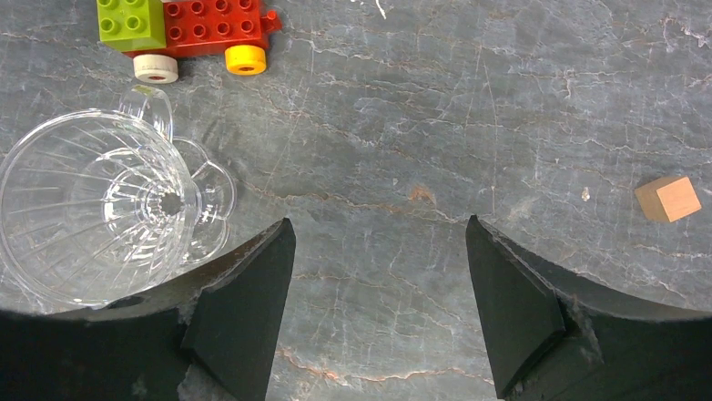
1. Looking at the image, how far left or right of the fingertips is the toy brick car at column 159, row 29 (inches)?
Left: 5.7 inches.
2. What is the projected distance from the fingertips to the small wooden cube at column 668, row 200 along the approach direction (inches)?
3.2 inches.
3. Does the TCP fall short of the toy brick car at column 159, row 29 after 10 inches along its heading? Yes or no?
No.
